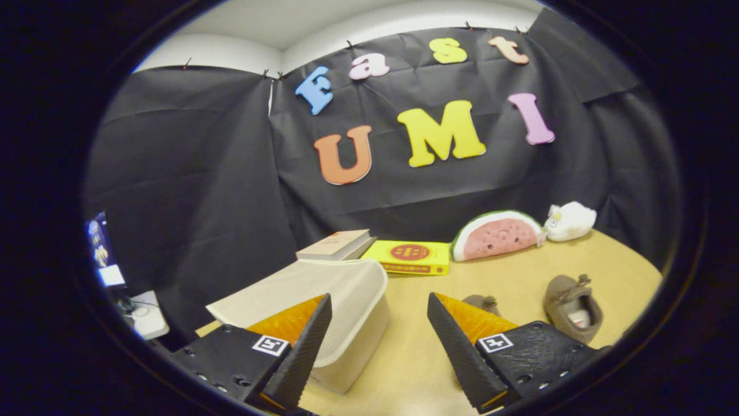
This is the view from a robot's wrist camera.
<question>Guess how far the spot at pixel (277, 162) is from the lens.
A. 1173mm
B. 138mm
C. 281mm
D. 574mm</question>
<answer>A.</answer>
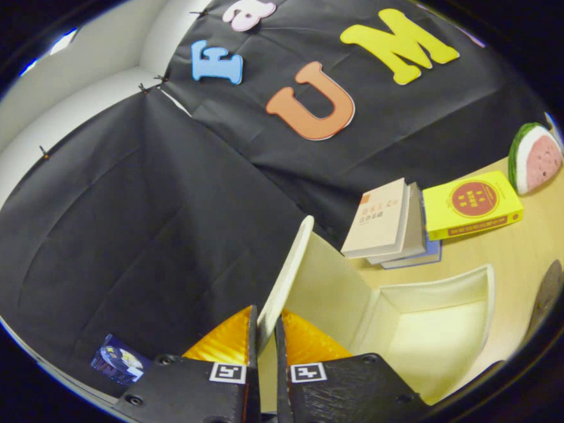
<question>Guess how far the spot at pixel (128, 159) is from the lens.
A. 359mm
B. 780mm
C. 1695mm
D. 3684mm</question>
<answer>B.</answer>
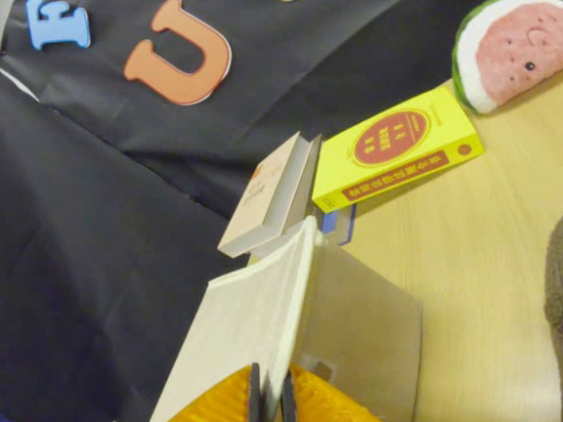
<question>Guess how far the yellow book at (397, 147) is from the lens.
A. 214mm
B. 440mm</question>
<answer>B.</answer>
